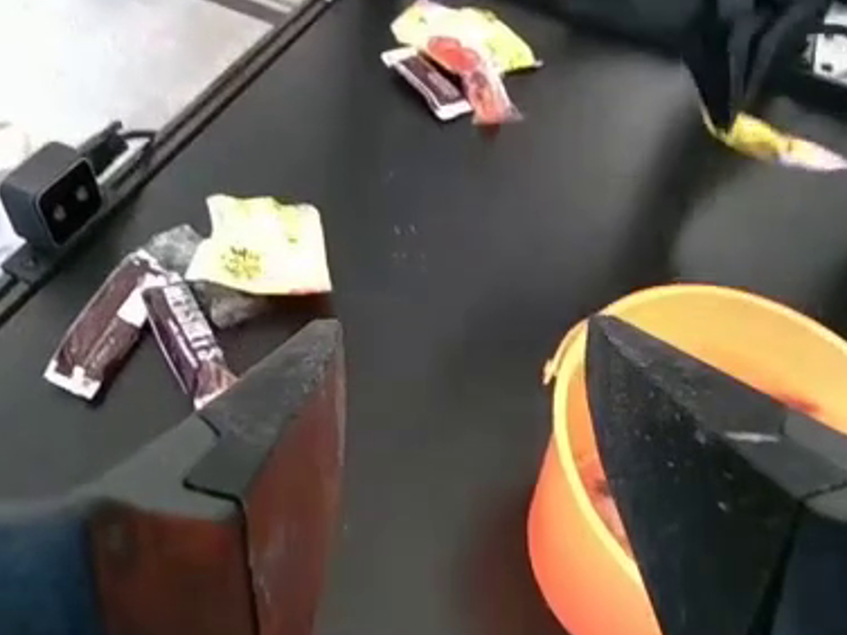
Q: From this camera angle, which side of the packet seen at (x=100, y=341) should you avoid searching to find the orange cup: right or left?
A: left
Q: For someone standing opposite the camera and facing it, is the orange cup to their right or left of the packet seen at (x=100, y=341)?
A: left
